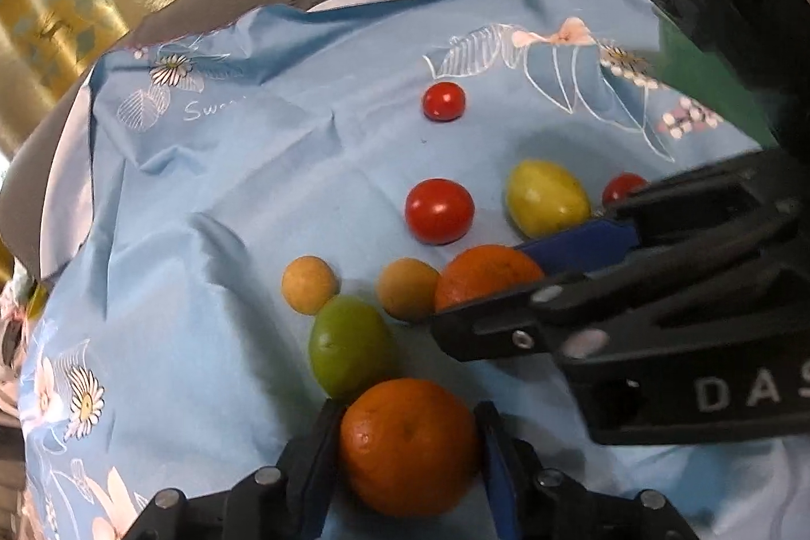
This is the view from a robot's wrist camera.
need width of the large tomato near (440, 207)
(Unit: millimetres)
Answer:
The span of the large tomato near (440, 207) from edge to edge is 31 mm.
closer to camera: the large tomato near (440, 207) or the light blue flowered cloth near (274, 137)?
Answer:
Between the large tomato near (440, 207) and the light blue flowered cloth near (274, 137), the lens is nearest to the large tomato.
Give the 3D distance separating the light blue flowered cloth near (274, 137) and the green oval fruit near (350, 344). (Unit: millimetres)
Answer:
The green oval fruit near (350, 344) lies at a distance from the light blue flowered cloth near (274, 137) of about 161 mm.
